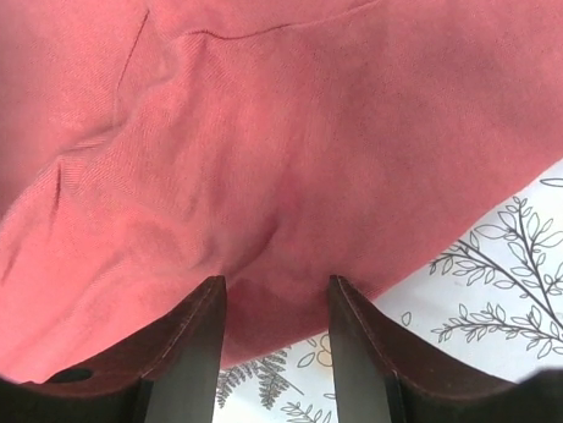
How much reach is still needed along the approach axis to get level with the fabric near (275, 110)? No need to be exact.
3 centimeters.
